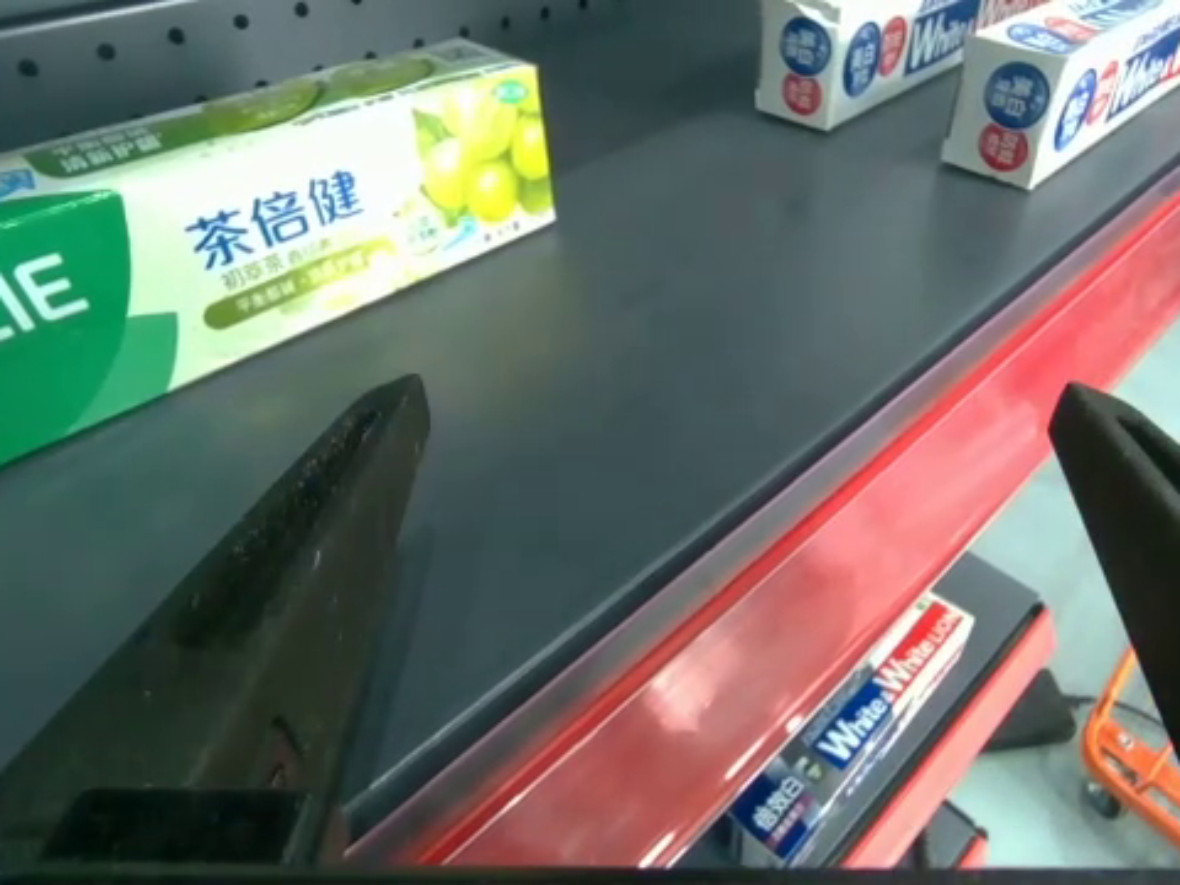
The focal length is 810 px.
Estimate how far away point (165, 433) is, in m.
0.19
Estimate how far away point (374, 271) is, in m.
0.23
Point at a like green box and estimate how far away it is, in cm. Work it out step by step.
Location: (210, 234)
Edges: (139, 119), (244, 357)
Apparent size = sqrt((244 - 139)^2 + (357 - 119)^2) = 260 px
Actual size ≈ 6.2 cm
Distance = focal length * actual size / apparent size = 810 * 6.2 / 260 = 19.3 cm
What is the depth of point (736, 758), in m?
0.18
